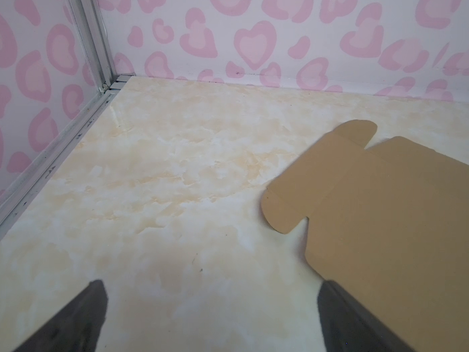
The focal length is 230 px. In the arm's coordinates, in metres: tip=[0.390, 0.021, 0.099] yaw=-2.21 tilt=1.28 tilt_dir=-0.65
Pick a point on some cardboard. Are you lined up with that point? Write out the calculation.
Cardboard: at (417, 236)
Spot straight below the gripper: (207, 345)
Gap right in the image ≈ 0.202 m
Gap up in the image ≈ 0.075 m
Image right, in the arm's axes = (cos(yaw), sin(yaw)) = (cos(-2.21), sin(-2.21)) = (-0.597, -0.803)
Image up, in the arm's axes = (-sin(yaw), cos(yaw)) = (0.803, -0.597)
Move = gap right × image right + gap up × image up = 0.202 × (-0.597, -0.803) + 0.075 × (0.803, -0.597) = (-0.060, -0.207) m
Goal = tip + move = (0.390, 0.021) + (-0.060, -0.207) = (0.330, -0.186) m
Length of the move = √((-0.060)² + (-0.207)²) = 0.216 m
Lined up (within 0.02 m)? 0.216 ≥ 0.02, so no
